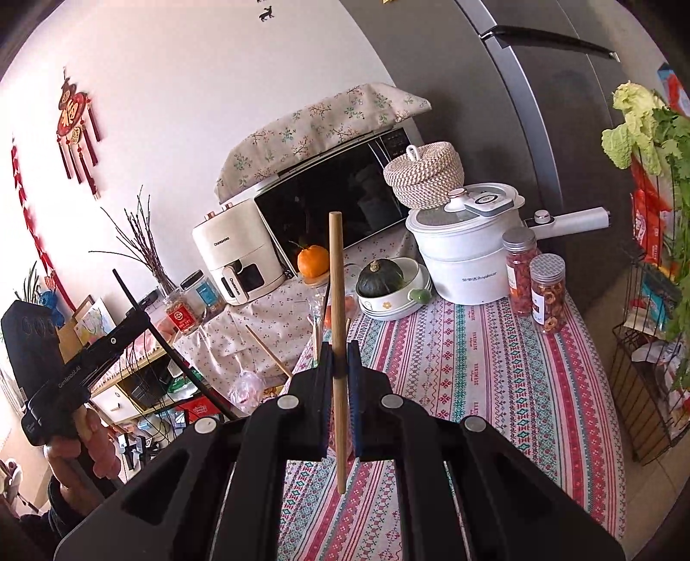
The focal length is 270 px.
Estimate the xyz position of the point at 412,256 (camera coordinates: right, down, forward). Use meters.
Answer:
(0.220, -0.089, 0.783)

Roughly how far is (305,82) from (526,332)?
1.041 metres

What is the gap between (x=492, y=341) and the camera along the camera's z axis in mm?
385

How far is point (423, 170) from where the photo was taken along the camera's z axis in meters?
0.437

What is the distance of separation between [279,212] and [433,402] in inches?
22.10

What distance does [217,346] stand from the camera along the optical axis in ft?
2.653

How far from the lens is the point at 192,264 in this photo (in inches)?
38.68

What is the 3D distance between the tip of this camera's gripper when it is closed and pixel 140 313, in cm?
18.4

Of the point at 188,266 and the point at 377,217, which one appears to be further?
the point at 188,266

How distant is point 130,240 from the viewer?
0.879 meters

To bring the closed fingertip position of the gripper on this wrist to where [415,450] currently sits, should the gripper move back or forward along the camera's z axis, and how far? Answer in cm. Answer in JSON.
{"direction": "back", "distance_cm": 7.1}

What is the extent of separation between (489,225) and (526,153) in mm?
288

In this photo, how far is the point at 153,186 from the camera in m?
0.841

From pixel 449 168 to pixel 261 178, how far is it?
0.424m

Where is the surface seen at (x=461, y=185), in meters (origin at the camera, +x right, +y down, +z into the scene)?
(0.249, -0.205, 0.479)

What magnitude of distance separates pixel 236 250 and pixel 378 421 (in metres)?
0.751

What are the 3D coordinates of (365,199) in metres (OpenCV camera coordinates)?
(0.067, -0.230, 0.687)

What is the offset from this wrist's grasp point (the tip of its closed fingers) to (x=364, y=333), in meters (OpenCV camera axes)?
(0.052, 0.069, 0.448)

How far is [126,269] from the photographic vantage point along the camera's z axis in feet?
3.109

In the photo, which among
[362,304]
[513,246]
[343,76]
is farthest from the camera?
[343,76]

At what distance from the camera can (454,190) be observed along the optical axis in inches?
18.12

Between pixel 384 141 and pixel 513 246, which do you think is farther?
pixel 384 141

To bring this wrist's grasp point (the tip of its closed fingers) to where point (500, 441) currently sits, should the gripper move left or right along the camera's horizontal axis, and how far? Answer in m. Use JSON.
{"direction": "right", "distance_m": 0.045}

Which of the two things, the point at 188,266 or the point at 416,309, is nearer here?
the point at 416,309

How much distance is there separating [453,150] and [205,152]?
87.1 centimetres

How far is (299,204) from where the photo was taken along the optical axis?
0.662m

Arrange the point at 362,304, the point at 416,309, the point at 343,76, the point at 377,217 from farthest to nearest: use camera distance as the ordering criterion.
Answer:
the point at 343,76 > the point at 377,217 > the point at 362,304 > the point at 416,309
